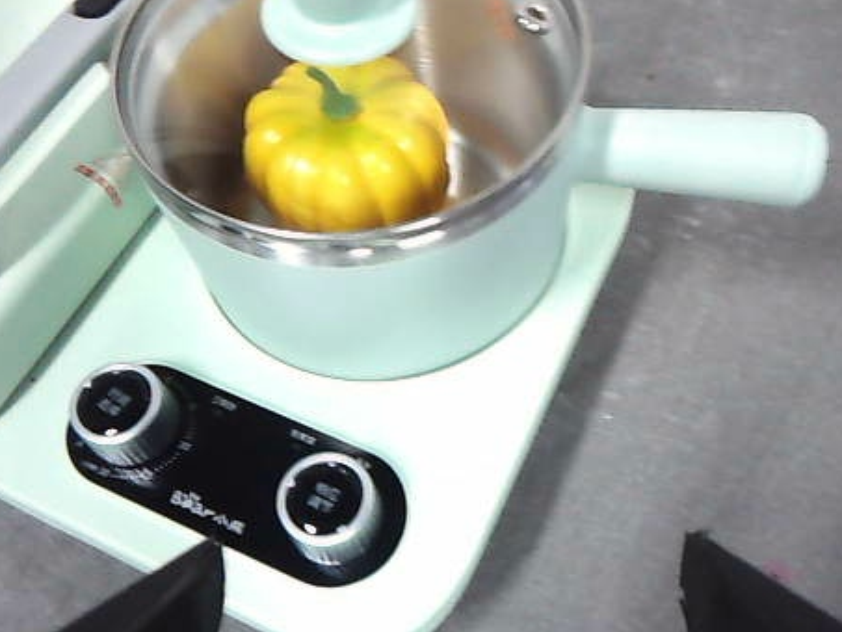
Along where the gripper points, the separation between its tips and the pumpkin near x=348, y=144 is 21.8cm.
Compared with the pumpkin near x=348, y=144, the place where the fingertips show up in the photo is lower.
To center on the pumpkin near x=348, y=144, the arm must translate left.
